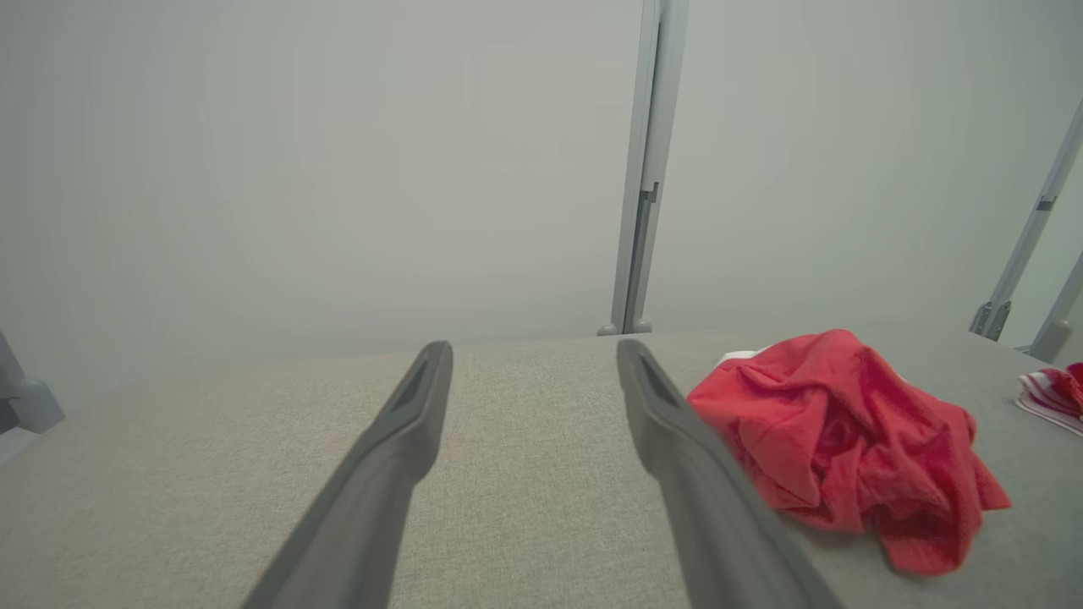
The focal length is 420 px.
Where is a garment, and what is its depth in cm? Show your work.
Pixel: (848, 442)
Endpoints: (800, 521), (899, 377)
Size in the image = √((899 − 800)² + (521 − 377)²) = 175 px
True size ≈ 9.4 cm
Depth = focal length × true size / size in the image = 420 × 9.4 / 175 = 22.6 cm
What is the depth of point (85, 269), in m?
0.536
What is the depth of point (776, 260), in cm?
80.2
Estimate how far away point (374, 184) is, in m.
0.588
